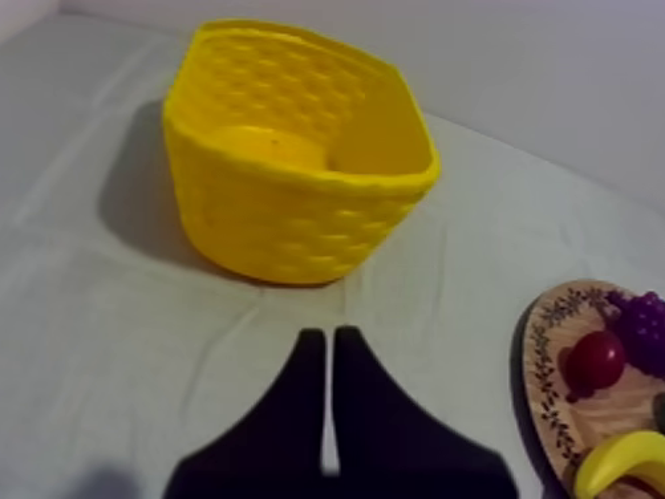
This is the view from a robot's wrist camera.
### Does pixel column 295, row 44 lie farther from the camera than pixel column 61, row 268?
yes

### Which one's further back, pixel column 396, row 246 or pixel column 522, row 189?
I'd go with pixel column 522, row 189.

### Pixel column 627, row 251 and pixel column 61, row 268: distance?
The distance is about 671 millimetres.

### Which is nearer to the camera, would you say: pixel column 27, row 317 or pixel column 627, row 251?
Pixel column 27, row 317 sits closer.

### Please tell me the depth of pixel column 187, row 437 as seen from the camera.
About 277 millimetres.

### In the actual world, pixel column 187, row 437 is how far from pixel column 396, row 246?
roughly 273 millimetres

